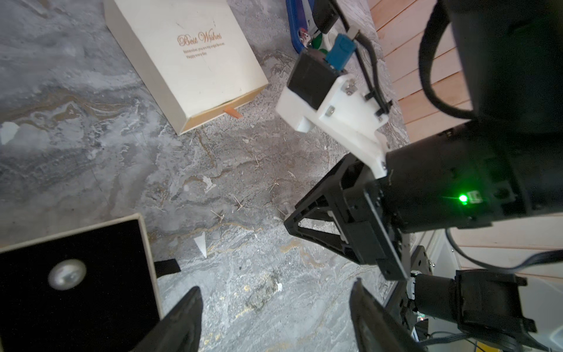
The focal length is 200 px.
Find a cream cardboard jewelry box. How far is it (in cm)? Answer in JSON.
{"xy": [182, 42], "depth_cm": 14.6}
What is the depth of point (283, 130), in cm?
24.0
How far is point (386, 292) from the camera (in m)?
0.318
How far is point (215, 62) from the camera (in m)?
0.159
